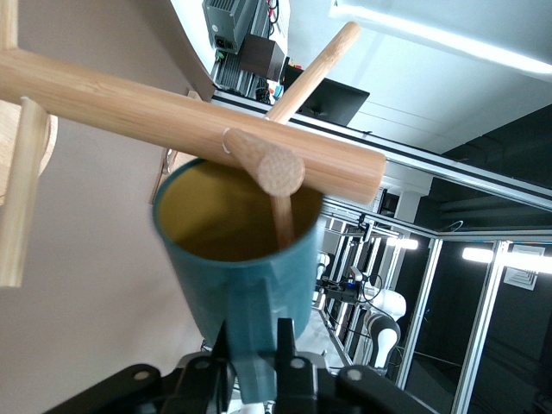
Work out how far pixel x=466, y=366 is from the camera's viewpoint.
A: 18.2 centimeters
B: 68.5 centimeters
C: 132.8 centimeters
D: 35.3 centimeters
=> C: 132.8 centimeters
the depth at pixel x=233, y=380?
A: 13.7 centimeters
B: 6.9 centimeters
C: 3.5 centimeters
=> A: 13.7 centimeters
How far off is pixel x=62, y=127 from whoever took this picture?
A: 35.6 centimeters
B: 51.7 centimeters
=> A: 35.6 centimeters
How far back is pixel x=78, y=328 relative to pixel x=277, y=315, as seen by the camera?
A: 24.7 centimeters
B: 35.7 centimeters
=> B: 35.7 centimeters
